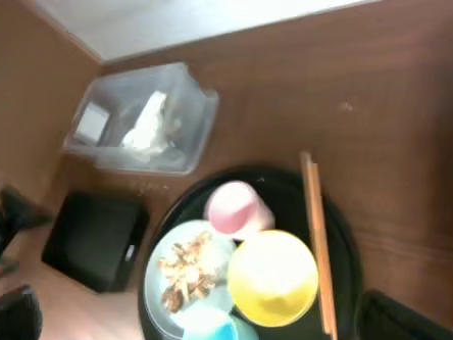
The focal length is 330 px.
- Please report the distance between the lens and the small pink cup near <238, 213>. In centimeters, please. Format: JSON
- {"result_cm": 46.2}
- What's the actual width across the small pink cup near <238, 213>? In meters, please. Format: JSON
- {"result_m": 0.073}
